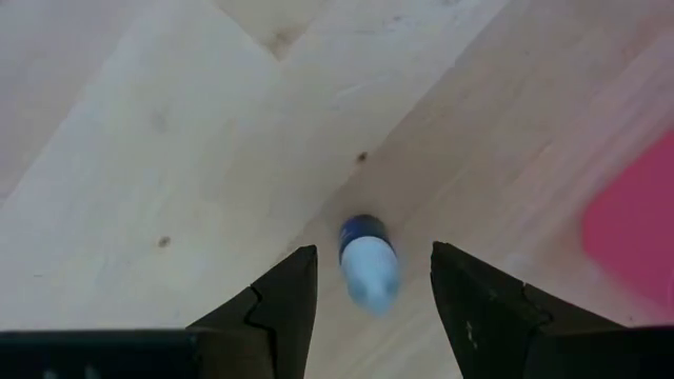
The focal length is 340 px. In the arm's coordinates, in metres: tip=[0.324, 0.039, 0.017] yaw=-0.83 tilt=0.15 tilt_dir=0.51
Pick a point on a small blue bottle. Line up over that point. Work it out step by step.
Small blue bottle: at (367, 262)
Spot straight below the gripper: (371, 252)
Error right in the image ≈ -0.002 m
Error up in the image ≈ 0.002 m
Image right, in the arm's axes = (cos(yaw), sin(yaw)) = (cos(-0.83), sin(-0.83)) = (0.675, -0.738)
Image up, in the arm's axes = (-sin(yaw), cos(yaw)) = (0.738, 0.675)
Move = error right × image right + error up × image up = -0.002 × (0.675, -0.738) + 0.002 × (0.738, 0.675) = (0.000, 0.003) m
Goal = tip + move = (0.324, 0.039) + (0.000, 0.003) = (0.324, 0.042) m
Distance to move = √(0.000² + 0.003²) = 0.003 m
Lined up before moving (within 0.02 m)? 0.003 < 0.02, so yes
